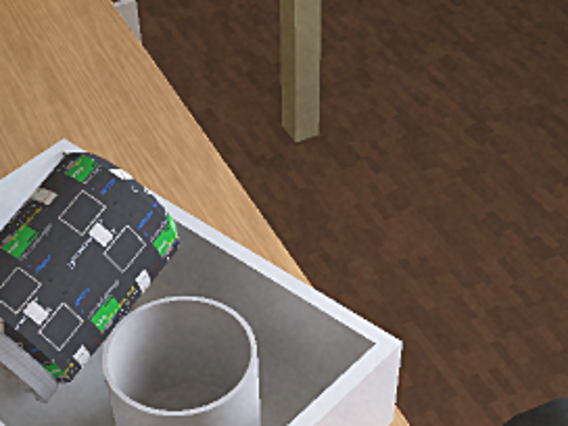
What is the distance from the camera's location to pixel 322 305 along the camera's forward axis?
58.2cm

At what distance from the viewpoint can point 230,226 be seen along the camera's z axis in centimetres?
74.5

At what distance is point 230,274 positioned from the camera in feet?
2.07

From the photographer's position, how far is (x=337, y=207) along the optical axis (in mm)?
2158

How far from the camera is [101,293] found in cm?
52.9

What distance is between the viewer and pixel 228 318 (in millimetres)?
567

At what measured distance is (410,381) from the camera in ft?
5.92

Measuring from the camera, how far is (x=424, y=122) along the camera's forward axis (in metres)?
2.37
